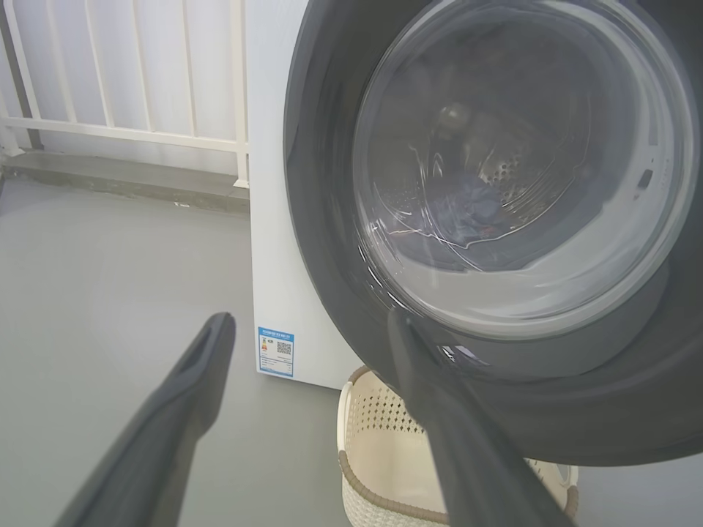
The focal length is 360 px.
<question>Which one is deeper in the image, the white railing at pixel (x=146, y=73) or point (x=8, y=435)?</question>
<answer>the white railing at pixel (x=146, y=73)</answer>
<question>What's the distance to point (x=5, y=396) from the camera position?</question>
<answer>about 56.6 cm</answer>
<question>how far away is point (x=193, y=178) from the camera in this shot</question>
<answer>about 136.6 cm</answer>
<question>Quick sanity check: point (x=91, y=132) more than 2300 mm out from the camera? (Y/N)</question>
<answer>N</answer>
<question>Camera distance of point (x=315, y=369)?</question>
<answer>about 64.6 cm</answer>
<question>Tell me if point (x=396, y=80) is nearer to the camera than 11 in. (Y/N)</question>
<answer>N</answer>
